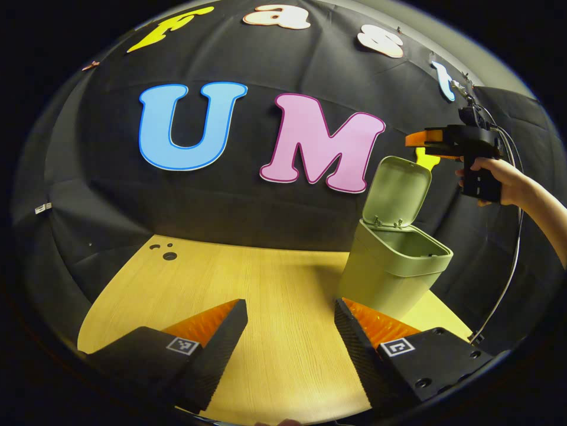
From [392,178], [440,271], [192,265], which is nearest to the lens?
[440,271]

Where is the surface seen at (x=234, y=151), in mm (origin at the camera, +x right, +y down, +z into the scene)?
(-129, -185, 466)

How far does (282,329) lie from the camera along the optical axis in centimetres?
36.8

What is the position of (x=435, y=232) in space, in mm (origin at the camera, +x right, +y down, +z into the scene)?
(748, 105, 710)

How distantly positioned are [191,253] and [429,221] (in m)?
1.001

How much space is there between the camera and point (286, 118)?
42.5 cm

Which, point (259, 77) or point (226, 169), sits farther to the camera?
point (226, 169)

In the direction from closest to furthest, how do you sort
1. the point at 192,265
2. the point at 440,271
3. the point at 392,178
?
the point at 440,271 → the point at 392,178 → the point at 192,265

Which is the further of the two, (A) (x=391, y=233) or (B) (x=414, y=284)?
(A) (x=391, y=233)

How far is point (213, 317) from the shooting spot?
0.106m

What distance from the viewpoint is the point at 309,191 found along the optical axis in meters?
0.571

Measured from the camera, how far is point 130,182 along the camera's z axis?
0.453 metres

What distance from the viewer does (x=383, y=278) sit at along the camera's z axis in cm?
31.4

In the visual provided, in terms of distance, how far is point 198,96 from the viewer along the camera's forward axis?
350 mm

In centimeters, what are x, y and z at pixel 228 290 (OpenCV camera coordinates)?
(-15.5, 24.3, 47.0)

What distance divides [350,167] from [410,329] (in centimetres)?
51.9

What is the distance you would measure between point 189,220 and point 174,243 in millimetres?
151

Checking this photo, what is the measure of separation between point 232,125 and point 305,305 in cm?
56.6

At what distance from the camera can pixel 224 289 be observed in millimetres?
472

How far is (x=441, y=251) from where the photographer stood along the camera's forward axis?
1.068ft

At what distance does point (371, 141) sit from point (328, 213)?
297 millimetres

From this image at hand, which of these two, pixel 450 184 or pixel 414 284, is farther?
pixel 450 184

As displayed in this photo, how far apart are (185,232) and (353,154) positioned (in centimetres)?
62.7
